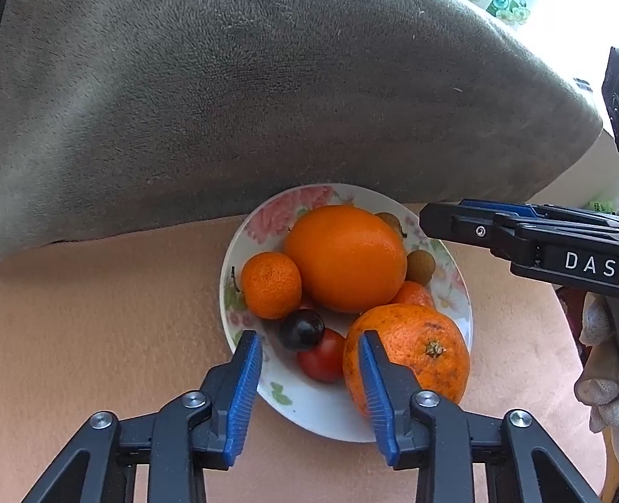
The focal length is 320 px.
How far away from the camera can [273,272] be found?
6.30 inches

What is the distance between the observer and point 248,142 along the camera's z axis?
0.148m

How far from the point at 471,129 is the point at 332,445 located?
0.767 feet

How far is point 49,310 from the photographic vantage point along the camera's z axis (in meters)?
0.151

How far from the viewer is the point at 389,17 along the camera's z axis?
10.8cm

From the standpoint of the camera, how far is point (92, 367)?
0.147 m

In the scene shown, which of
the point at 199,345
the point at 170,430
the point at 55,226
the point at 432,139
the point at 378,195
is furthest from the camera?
the point at 378,195

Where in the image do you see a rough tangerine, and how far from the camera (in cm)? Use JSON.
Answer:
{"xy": [412, 354], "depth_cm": 13.2}

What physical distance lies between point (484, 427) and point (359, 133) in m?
0.161

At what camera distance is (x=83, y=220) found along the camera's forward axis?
13.7 centimetres

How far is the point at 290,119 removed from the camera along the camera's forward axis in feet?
0.479

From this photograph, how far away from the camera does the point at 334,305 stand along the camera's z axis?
0.184 meters

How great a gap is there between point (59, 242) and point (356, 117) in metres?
0.206

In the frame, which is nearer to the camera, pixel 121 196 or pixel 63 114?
pixel 63 114

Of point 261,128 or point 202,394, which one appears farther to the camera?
point 261,128

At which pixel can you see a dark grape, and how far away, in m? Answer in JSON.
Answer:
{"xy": [301, 328], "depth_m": 0.163}

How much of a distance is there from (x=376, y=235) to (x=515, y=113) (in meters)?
0.153

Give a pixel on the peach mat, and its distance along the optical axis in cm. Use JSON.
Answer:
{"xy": [58, 328], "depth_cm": 14.9}

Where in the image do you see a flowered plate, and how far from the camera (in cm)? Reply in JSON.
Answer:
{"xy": [317, 418], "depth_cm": 15.2}

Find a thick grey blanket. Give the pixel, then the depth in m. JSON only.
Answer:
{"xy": [213, 95], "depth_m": 0.113}

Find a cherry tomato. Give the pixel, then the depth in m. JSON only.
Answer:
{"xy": [322, 361], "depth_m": 0.170}

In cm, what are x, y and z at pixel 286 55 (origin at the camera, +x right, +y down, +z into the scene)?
(-0.9, -7.9, 11.1)

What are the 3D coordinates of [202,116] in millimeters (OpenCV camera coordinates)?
(-45, -57, 120)
